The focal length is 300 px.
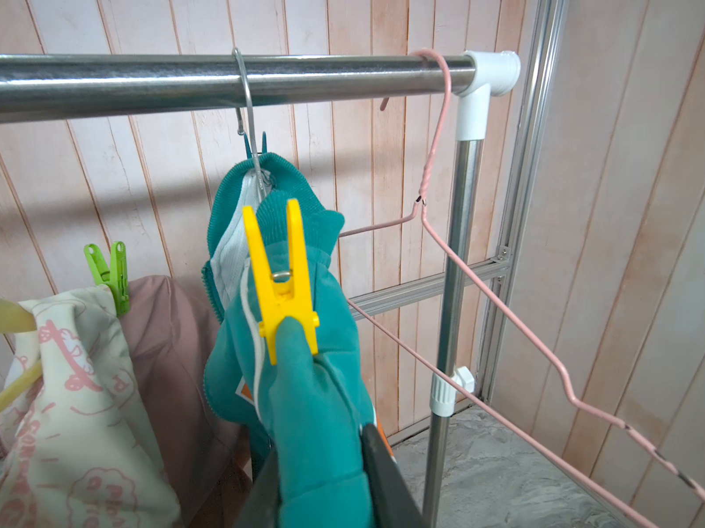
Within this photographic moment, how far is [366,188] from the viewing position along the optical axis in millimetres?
546

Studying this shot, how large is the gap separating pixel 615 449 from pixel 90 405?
0.876m

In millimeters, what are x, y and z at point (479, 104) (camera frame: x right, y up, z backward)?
(97, 115, -241)

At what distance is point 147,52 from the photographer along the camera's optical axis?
0.352m

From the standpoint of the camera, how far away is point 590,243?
1.997 ft

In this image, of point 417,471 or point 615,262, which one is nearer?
point 615,262

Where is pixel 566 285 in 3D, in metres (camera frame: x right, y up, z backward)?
(0.444, -0.043, -0.658)

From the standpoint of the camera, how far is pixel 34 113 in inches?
4.36

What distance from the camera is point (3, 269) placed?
33.0 cm

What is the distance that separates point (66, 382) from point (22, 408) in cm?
4.2

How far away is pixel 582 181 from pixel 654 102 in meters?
0.136

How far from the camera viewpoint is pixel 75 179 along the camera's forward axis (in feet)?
1.130

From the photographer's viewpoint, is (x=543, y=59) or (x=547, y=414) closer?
(x=543, y=59)

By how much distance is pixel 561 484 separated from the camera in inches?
25.36

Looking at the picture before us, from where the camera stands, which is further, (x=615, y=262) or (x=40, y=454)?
(x=615, y=262)

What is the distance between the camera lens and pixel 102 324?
185 mm

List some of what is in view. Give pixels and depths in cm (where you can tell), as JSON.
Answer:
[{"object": "green clothespin", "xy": [111, 276], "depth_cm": 21.3}, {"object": "yellow clothespin", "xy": [280, 282]}, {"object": "teal jacket", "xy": [316, 412]}]

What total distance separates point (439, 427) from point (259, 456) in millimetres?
249
